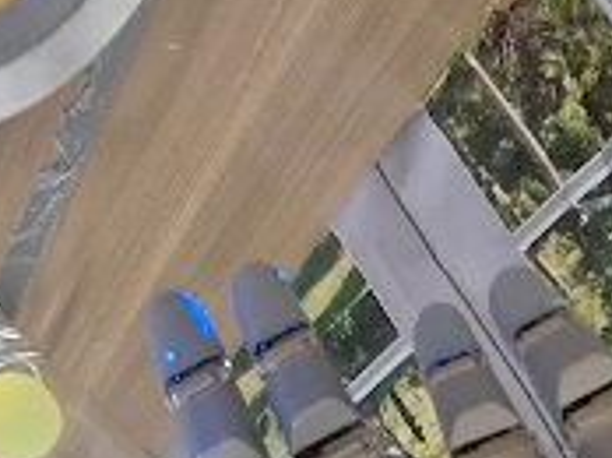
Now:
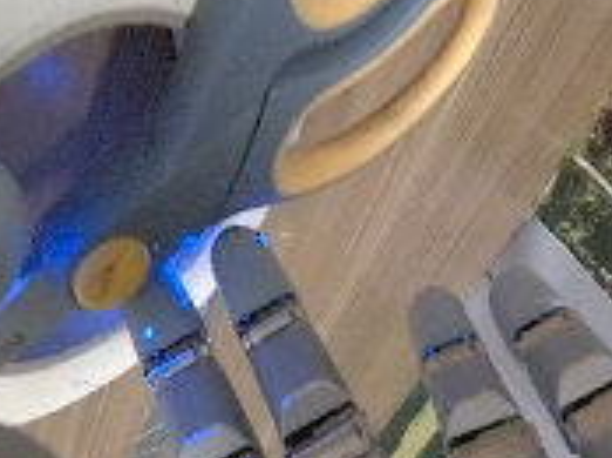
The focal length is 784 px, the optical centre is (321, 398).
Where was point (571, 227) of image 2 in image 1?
[456, 124]
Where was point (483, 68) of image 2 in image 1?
out of view
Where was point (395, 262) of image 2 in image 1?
[285, 119]
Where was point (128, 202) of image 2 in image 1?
out of view
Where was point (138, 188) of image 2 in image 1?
out of view
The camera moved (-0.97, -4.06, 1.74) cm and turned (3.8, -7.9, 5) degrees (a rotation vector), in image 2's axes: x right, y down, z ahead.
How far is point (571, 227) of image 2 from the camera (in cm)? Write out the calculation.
Same point in image 1: (456, 124)
Lens distortion: small, but non-square pixels can throw off triangulation
Depth by eye ≈ 45.5 cm
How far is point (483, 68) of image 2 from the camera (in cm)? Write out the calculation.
Same point in image 1: out of view, so can't triangulate
Depth by eye ≈ 29.6 cm
